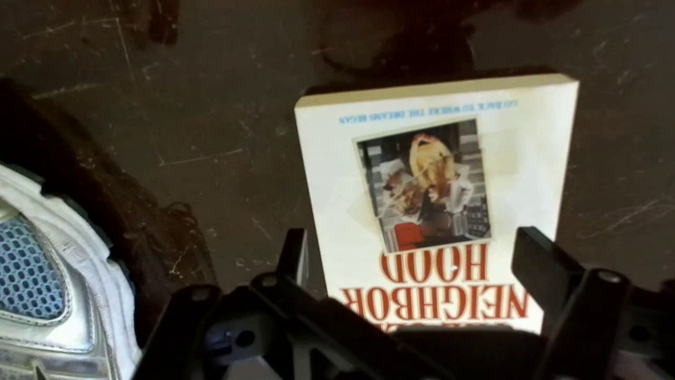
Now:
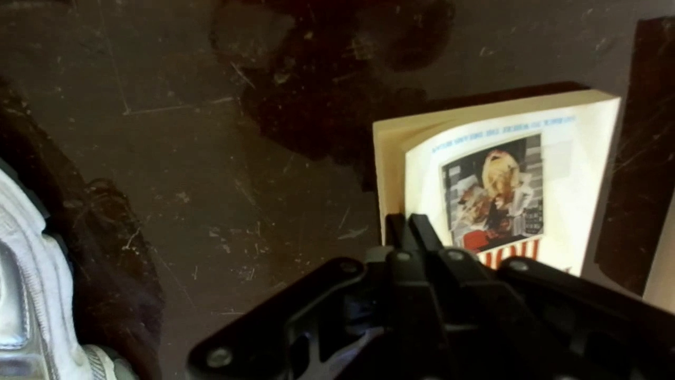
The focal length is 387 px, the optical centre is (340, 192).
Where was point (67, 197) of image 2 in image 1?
[126, 230]
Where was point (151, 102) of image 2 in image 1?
[179, 155]
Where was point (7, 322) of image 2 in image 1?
[78, 332]
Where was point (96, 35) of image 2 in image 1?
[134, 104]
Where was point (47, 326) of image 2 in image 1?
[111, 334]
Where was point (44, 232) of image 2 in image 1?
[109, 258]
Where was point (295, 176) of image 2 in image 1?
[304, 216]
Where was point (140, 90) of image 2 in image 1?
[170, 146]
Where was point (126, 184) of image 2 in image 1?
[167, 221]
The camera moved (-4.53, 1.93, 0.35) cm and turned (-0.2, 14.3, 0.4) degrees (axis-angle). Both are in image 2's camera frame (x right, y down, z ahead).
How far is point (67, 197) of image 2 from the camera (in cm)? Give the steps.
Same point in image 1: (126, 230)
Lens distortion: small
Corrected for the turn = (126, 230) rotated by (0.2, -14.3, -0.4) degrees = (-23, 238)
Parallax in x = -23 - 67 = -90 px
Pixels from centre = -23 - 340 = -363 px
Depth = (focal length × move right - pixels from centre × move ahead) / parallax = (387 × (-4.53) - (-363) × 0.35) / (-90) = (-1753.11 - (-127.05)) / (-90) = -1626.06 / (-90) = 18.1 cm
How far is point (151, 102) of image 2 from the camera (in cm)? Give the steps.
Same point in image 1: (179, 155)
Lens distortion: small
Corrected for the turn = (179, 155) rotated by (0.2, -14.3, -0.4) degrees = (49, 149)
Parallax in x = 49 - 151 = -102 px
Pixels from centre = 49 - 340 = -291 px
Depth = (focal length × move right - pixels from centre × move ahead) / parallax = (387 × (-4.53) - (-291) × 0.35) / (-102) = (-1753.11 - (-101.85)) / (-102) = -1651.26 / (-102) = 16.2 cm
